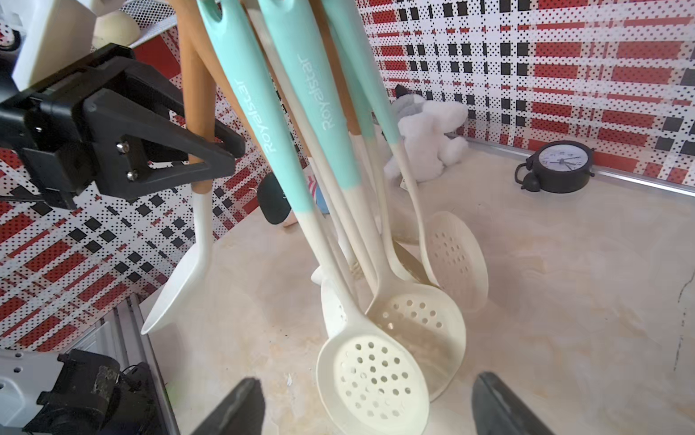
Question: Estimate how far from the lens the spot at pixel <655, 46> is. Round it. Reply in plain English.
Answer: Looking through the camera, the spot at pixel <655, 46> is about 15 inches away.

Question: How far off is the spot at pixel <655, 46> from the spot at pixel <627, 97>? Round it. Reply in plain English.
Answer: distance from the spot at pixel <627, 97> to the spot at pixel <655, 46> is roughly 3 inches

Question: Need the farther of the spot at pixel <478, 51> and the spot at pixel <627, 97> from the camera. Reply in plain English.
Answer: Out of the spot at pixel <478, 51> and the spot at pixel <627, 97>, the one further from the camera is the spot at pixel <478, 51>.

